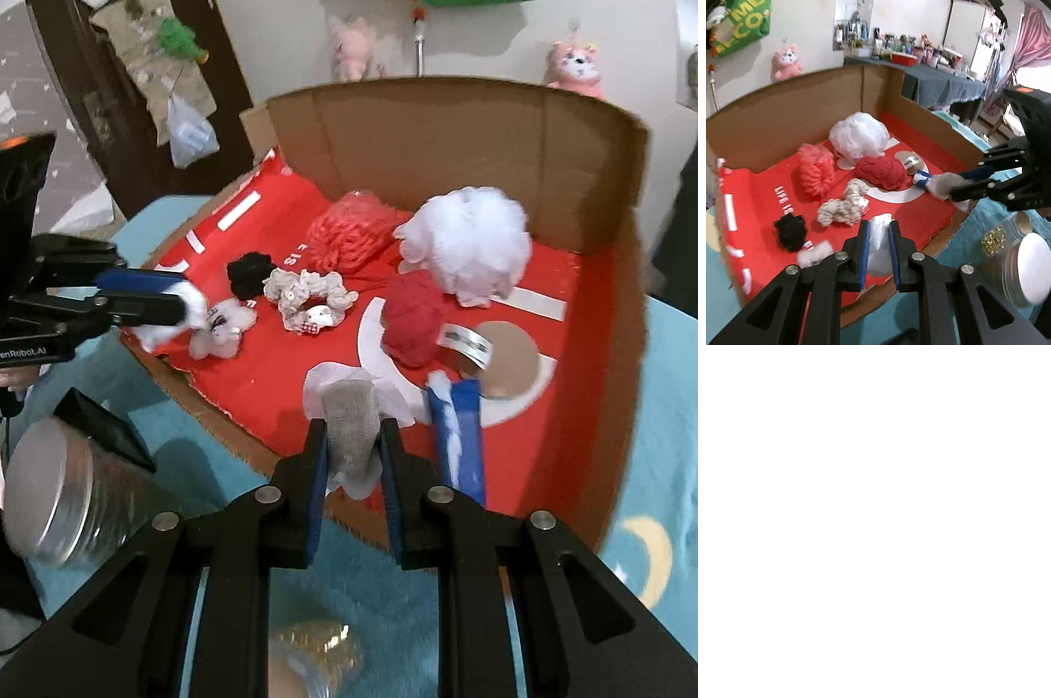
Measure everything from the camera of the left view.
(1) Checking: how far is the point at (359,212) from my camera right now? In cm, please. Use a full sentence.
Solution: The depth of the point at (359,212) is 24.3 centimetres.
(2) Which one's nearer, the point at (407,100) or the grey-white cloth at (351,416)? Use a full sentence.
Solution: Weighing the point at (407,100) against the grey-white cloth at (351,416) for camera distance, the nearer is the grey-white cloth at (351,416).
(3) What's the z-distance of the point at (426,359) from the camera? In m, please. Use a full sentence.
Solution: The estimated depth of the point at (426,359) from the camera is 0.193 metres.
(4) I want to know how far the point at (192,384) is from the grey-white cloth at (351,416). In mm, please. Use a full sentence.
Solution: The vector from the point at (192,384) to the grey-white cloth at (351,416) has a length of 145 millimetres.
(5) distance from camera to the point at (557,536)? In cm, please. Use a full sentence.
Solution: The range from the camera to the point at (557,536) is 5.7 centimetres.
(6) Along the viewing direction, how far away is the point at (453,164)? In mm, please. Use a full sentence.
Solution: From the viewpoint of this photo, the point at (453,164) is 245 millimetres away.
